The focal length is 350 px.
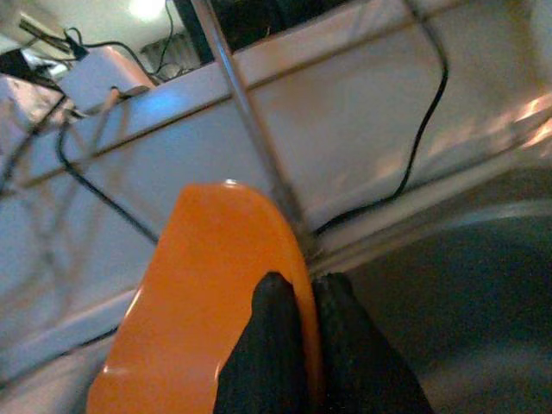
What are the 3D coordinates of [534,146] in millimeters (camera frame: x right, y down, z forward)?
(297, -73, 396)

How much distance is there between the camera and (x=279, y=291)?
82mm

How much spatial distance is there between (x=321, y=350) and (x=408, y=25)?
406mm

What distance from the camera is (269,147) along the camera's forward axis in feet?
1.192

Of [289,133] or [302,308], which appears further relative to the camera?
[289,133]

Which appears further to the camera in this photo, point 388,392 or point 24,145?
point 24,145

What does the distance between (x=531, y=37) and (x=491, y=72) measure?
2.24 inches

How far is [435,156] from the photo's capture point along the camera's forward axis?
0.437 m

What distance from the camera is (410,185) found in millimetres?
440

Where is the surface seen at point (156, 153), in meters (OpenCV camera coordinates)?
(-0.134, -0.062, 0.387)

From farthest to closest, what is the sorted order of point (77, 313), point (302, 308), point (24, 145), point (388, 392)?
point (77, 313) → point (24, 145) → point (302, 308) → point (388, 392)

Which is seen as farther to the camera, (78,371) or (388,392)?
(78,371)

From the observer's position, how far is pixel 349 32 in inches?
14.60

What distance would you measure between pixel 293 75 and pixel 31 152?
285mm

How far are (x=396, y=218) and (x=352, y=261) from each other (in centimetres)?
7.8

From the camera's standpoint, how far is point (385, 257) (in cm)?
35.9

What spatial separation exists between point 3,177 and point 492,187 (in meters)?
0.505

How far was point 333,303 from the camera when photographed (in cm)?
7.9

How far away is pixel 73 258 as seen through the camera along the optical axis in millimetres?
396

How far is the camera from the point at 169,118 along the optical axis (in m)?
0.377

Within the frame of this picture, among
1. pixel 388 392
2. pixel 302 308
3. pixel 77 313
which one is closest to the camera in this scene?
pixel 388 392

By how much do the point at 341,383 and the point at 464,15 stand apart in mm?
452

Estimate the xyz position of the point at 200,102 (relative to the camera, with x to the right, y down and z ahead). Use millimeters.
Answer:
(-83, -116, 377)
